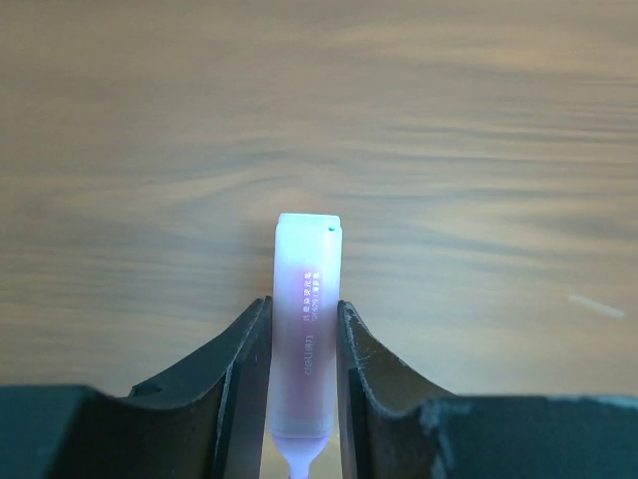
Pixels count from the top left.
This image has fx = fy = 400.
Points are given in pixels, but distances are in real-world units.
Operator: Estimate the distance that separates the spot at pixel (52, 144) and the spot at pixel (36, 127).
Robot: 11 mm.
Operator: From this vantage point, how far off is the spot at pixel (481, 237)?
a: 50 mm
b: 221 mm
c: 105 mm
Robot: b
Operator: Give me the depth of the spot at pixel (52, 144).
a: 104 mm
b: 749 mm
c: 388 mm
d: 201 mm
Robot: d
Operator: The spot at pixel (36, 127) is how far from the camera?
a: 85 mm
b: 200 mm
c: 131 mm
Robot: b
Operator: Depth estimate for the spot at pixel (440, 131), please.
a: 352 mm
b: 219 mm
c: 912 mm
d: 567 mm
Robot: b
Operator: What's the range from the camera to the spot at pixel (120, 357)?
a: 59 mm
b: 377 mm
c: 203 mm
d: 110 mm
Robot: c
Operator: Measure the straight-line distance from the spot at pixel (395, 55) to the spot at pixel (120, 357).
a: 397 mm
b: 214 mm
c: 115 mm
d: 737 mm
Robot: b
